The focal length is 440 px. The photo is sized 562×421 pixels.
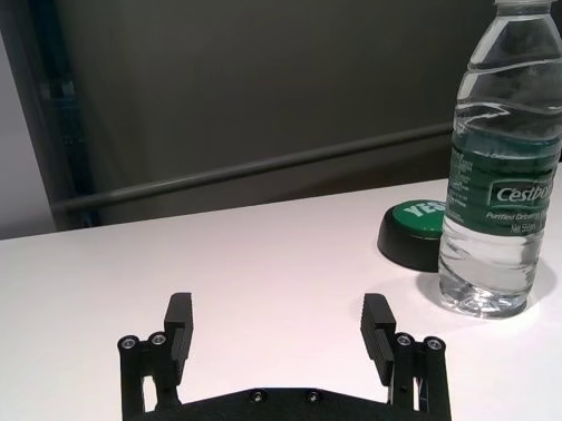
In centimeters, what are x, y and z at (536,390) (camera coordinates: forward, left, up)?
(26.4, -14.7, -10.3)

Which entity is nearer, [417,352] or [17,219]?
[417,352]

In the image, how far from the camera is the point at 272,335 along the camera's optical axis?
318 millimetres

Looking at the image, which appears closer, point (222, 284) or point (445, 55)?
point (222, 284)

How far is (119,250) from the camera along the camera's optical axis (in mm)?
447

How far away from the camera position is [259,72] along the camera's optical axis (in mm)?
907

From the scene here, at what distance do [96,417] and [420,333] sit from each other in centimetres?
21.6

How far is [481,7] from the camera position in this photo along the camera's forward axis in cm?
104.0

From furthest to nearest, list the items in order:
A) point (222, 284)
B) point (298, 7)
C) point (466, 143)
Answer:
point (298, 7) → point (222, 284) → point (466, 143)

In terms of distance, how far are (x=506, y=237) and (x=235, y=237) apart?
255 mm

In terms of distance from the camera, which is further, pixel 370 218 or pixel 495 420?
pixel 370 218

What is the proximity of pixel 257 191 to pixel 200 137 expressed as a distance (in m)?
0.194

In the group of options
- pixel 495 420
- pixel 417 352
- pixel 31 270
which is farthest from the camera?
pixel 31 270

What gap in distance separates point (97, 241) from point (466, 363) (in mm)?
371

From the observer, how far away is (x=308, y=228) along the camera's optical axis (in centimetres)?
46.8

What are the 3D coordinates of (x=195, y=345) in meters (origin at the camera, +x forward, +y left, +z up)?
(0.312, 0.061, -0.096)

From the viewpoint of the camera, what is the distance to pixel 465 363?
0.935 ft

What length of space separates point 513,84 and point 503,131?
0.028 meters

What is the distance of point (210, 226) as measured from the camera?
19.05 inches

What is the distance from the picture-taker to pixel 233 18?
0.841 meters

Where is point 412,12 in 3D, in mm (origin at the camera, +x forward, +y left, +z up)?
(980, -296, 448)

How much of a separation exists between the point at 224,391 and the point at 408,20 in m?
0.953

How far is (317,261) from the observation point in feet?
1.337
